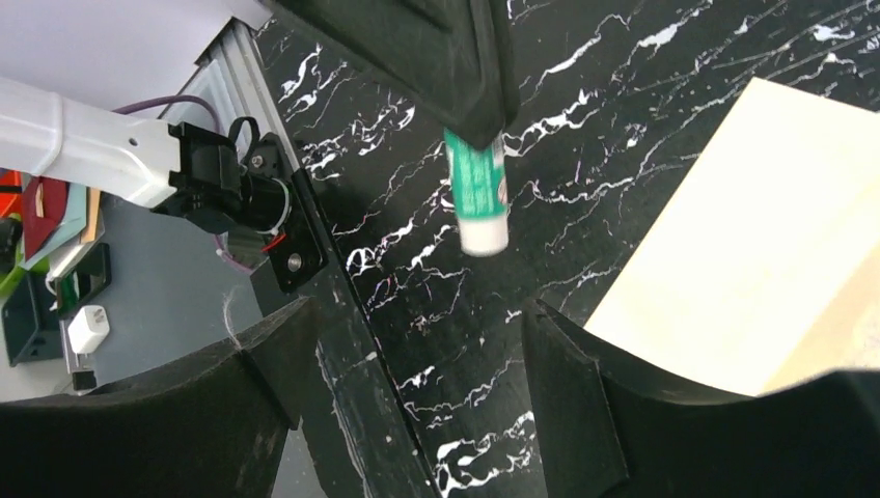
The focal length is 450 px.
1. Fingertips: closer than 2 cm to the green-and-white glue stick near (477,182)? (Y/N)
N
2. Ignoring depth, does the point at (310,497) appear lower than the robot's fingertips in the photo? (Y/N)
Y
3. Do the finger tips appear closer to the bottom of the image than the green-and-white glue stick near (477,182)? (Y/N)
Y
